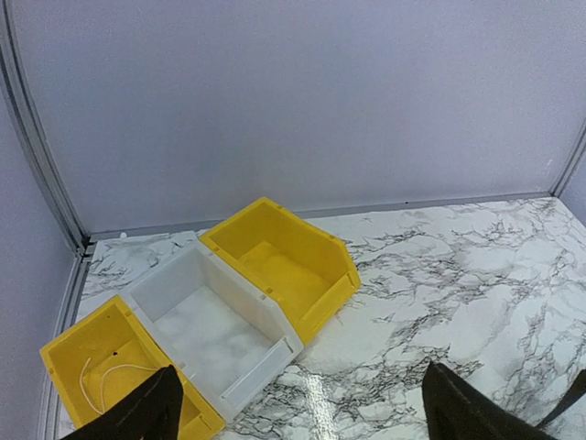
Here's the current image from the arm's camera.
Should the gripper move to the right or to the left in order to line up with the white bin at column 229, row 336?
left
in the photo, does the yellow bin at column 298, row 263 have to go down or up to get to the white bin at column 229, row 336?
down
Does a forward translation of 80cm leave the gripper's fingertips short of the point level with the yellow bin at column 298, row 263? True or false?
false
